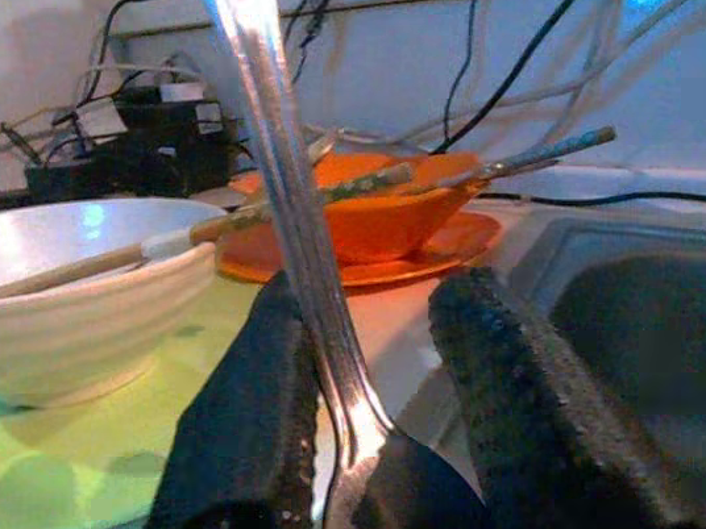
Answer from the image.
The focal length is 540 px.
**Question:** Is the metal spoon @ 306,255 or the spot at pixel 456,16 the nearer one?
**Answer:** metal spoon @ 306,255

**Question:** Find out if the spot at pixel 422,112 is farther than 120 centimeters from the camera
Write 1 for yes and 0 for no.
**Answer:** 0

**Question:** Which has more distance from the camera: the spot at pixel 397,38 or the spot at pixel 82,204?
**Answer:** spot at pixel 397,38

